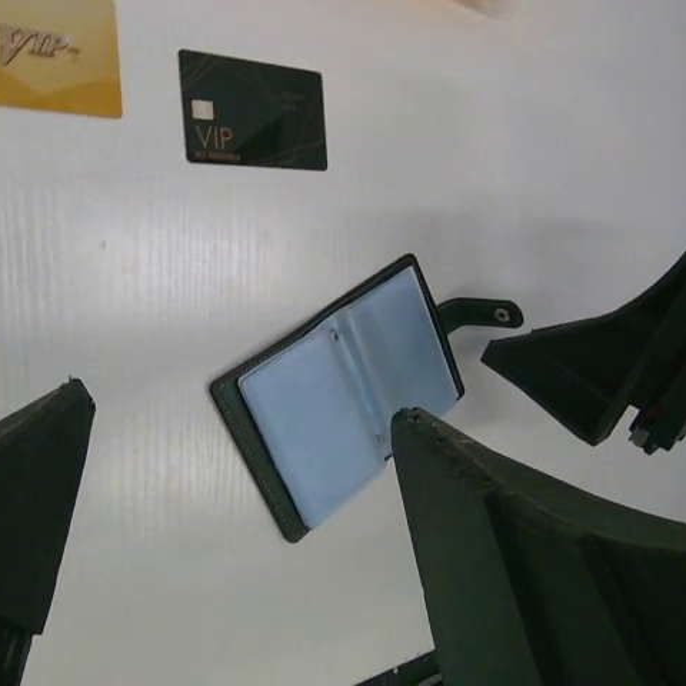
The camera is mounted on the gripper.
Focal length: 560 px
Hey, the gripper's getting a bit close to the tan-gold card @ (16, 53) — which way should it scoot sideways to line up?

Left

Locate the tan-gold card @ (16, 53) first; is the card holder @ (307, 408) on its left or right side in the image?

Right

On screen, must the tan-gold card @ (16, 53) move down or up to reach the card holder @ (307, 408)?

Down

To head to the black credit card @ (250, 113), should the card holder @ (307, 408) move down or up in the image?

Up

If the black credit card @ (250, 113) were picked up and set down at the tan-gold card @ (16, 53), which way would it have moved across the image: left or right?

Left

